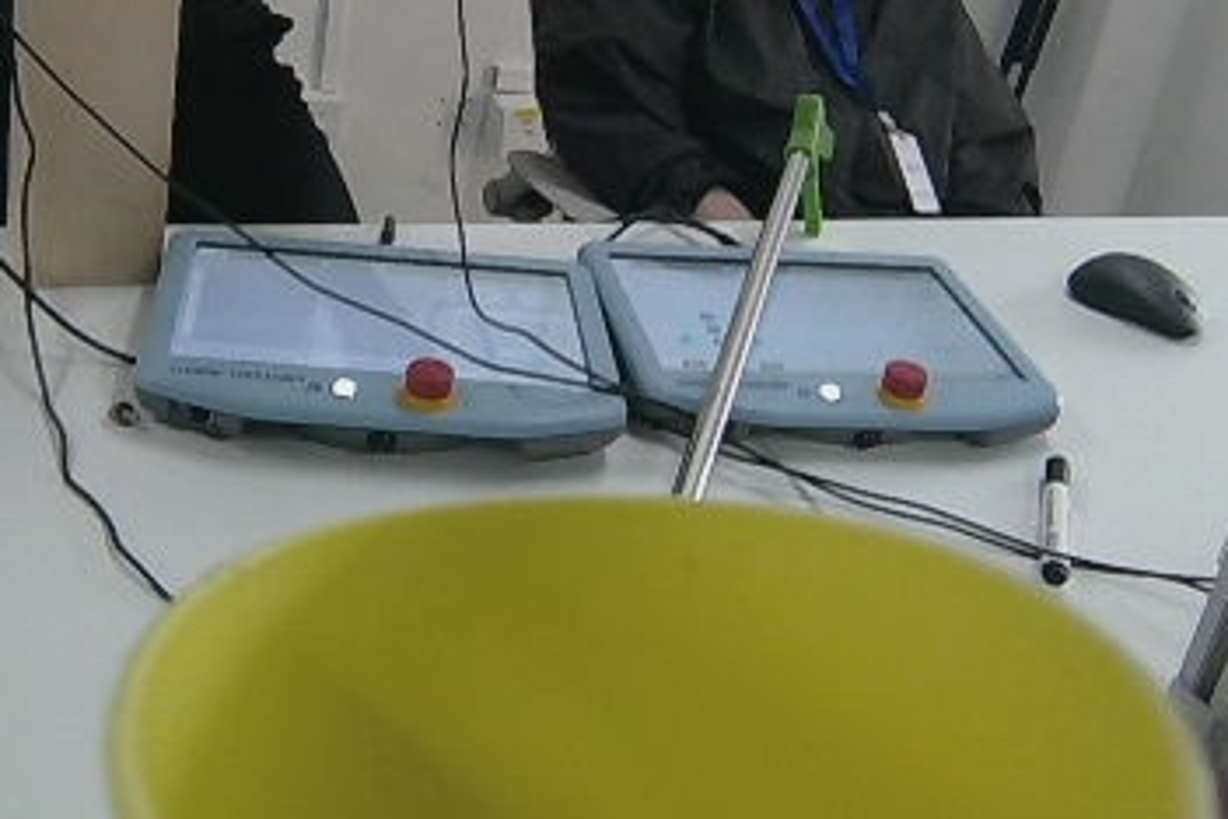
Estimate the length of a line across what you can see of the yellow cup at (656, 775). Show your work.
Actual size: about 8.5 cm
Edge pixels: (113, 775), (1208, 775)
Apparent size = 1208 - 113 = 1095 px
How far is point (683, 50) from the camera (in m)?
1.693
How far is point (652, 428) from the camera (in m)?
1.042
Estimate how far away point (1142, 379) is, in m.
1.220
